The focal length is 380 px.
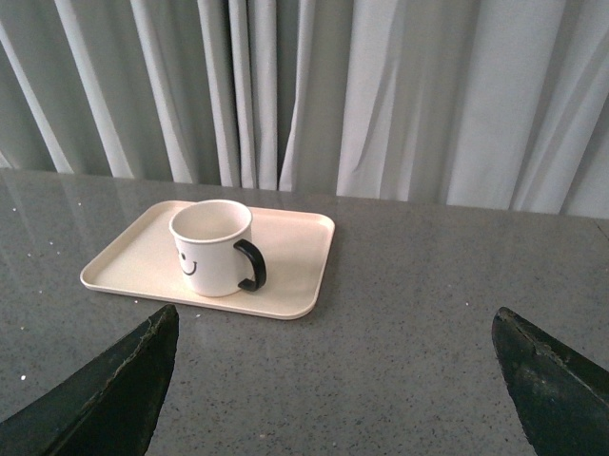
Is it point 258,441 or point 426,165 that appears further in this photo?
point 426,165

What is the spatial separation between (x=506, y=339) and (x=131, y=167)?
777mm

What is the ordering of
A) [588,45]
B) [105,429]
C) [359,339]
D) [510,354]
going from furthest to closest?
1. [588,45]
2. [359,339]
3. [510,354]
4. [105,429]

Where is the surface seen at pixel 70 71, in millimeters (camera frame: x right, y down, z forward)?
(-426, -294, 684)

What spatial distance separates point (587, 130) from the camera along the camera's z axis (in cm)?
51.7

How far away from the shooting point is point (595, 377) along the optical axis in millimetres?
72

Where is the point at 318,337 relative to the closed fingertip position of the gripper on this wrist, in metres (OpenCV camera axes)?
(0.006, 0.090, 0.303)

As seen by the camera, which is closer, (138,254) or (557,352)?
(557,352)

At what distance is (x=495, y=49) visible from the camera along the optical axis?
1.625 ft

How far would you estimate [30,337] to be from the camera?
40.5 centimetres

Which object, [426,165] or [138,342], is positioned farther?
[426,165]

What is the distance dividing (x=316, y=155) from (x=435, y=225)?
0.234 meters

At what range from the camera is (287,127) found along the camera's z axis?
0.641m

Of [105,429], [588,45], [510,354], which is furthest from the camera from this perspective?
[588,45]

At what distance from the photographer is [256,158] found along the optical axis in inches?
27.09

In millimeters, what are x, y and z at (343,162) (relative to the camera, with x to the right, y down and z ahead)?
(65, -118, 642)

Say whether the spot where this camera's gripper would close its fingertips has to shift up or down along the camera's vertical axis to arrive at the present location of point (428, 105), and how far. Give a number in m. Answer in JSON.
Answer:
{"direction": "up", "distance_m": 0.214}

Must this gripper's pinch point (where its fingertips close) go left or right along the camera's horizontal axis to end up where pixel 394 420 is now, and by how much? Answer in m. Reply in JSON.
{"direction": "right", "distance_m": 0.069}

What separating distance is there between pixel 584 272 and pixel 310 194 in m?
0.427

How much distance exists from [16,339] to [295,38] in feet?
1.715

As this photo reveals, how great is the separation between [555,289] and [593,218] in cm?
23.7

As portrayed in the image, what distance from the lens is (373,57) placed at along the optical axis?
0.515m

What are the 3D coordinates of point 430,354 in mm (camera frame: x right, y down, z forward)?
(127, 124, 382)

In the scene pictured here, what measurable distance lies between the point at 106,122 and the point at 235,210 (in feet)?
1.296

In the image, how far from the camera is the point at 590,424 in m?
0.069

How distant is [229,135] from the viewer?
2.176ft

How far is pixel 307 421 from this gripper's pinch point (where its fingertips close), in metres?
0.263
